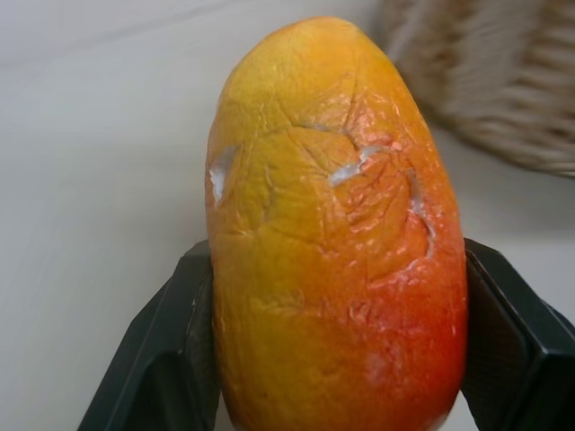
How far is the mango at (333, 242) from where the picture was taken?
5.8 cm from the camera.
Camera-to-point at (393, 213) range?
Its depth is about 6.1 cm.
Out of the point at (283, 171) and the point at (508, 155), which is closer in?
Closer: the point at (283, 171)
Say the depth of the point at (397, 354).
Estimated at 5.6 cm.
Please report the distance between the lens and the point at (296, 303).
The depth is 5.7 cm.
